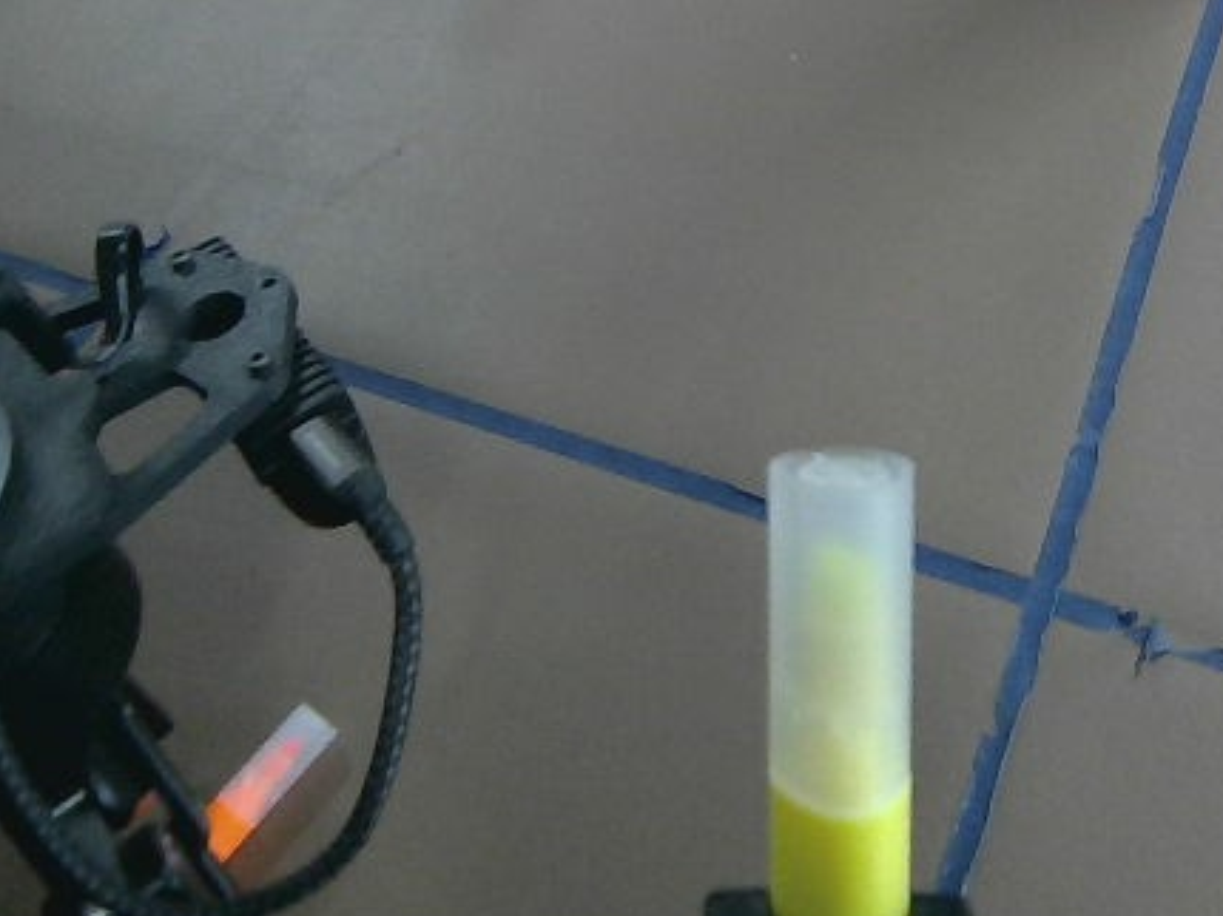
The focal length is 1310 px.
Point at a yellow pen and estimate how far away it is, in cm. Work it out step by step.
Location: (843, 504)
Edge pixels: (769, 701), (908, 701)
Apparent size = 908 - 769 = 139 px
Physical size ~ 1.5 cm
Distance = focal length * physical size / apparent size = 1310 * 1.5 / 139 = 14.1 cm
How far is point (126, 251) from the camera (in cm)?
29.3
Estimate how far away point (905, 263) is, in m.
0.504
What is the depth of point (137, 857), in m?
0.284
